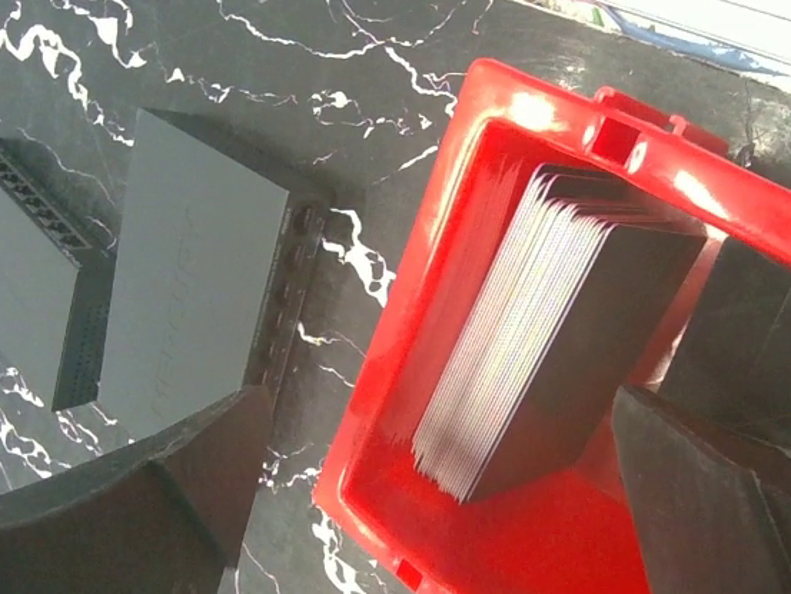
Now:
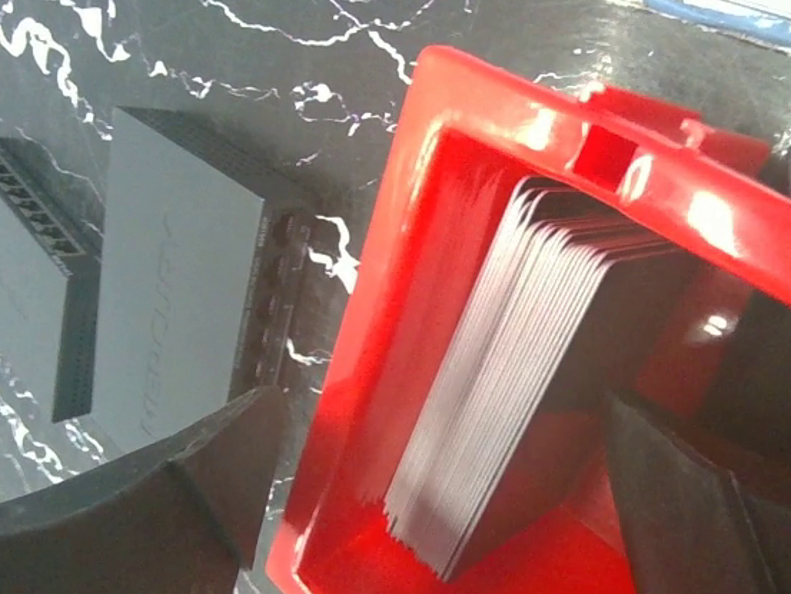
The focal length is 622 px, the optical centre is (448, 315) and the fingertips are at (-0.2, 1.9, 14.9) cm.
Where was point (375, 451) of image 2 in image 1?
[406, 399]
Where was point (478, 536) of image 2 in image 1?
[492, 468]
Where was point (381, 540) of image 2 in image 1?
[409, 472]
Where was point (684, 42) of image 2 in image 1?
[657, 64]
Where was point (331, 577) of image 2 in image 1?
[368, 498]
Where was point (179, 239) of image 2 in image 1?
[201, 229]
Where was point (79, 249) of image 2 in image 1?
[85, 243]
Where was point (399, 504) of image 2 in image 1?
[424, 445]
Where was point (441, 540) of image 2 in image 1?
[461, 471]
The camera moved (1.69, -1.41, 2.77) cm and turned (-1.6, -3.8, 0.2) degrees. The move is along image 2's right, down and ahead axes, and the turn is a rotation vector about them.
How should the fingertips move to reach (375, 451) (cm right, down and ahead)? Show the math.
In image 1: (406, 399)
Lens distortion: small
With the camera's turn undone = (406, 399) rotated by (1.6, 3.8, -0.2) degrees = (448, 381)
Shift in x = 448 - 375 = 73 px
Pixels from centre = 448 - 448 = 0 px
Depth = (focal length * move right - pixels from centre * move ahead) / shift = (622 * 1.69 - 0 * 2.77) / 73 = (1051.18 - 0) / 73 = 1051.18 / 73 = 14.4 cm
Right of the camera = (x - centre x) * depth / focal length = (375 - 448) * 14.4 / 622 = -1.7 cm
Down from the camera = (y - centre y) * depth / focal length = (451 - 315) * 14.4 / 622 = 3.1 cm
Offset = (right, down, depth) - fingertips = (-1.7, 3.1, 14.4) - (-0.2, 1.9, 14.9) = (-1.5, 1.2, -0.5) cm
Is that point where the fingertips would close? yes
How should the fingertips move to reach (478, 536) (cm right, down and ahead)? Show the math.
In image 1: (492, 468)
Lens distortion: small
With the camera's turn undone = (492, 468) rotated by (1.6, 3.8, -0.2) degrees = (534, 450)
Shift in y = 450 - 536 = -86 px
Pixels from centre = 450 - 315 = 135 px
Depth = (focal length * move down - pixels from centre * move ahead) / shift = (622 * (-1.41) - 135 * 2.77) / (-86) = (-877.02 - 373.95) / (-86) = -1250.97 / (-86) = 14.5 cm
Right of the camera = (x - centre x) * depth / focal length = (478 - 448) * 14.5 / 622 = 0.7 cm
Down from the camera = (y - centre y) * depth / focal length = (536 - 315) * 14.5 / 622 = 5.2 cm
Offset = (right, down, depth) - fingertips = (0.7, 5.2, 14.5) - (-0.2, 1.9, 14.9) = (0.9, 3.3, -0.4) cm
Is that point where the fingertips would close? maybe
